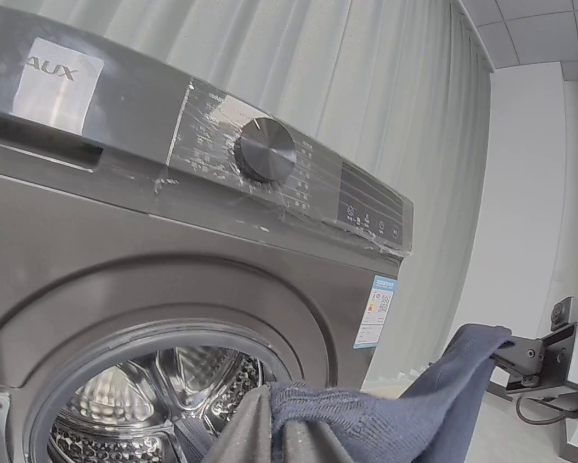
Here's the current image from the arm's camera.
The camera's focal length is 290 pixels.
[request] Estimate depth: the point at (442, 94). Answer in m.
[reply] Maybe 1.638 metres.
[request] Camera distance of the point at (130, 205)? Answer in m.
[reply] The camera is 0.197 metres from the point at (130, 205).
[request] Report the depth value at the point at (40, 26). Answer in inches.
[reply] Maybe 5.4 inches.
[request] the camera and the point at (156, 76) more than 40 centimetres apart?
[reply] No
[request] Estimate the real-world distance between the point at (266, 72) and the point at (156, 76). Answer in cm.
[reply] That's roughly 80.3 centimetres.
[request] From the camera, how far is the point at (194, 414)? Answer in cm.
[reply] The camera is 56.4 centimetres from the point at (194, 414).
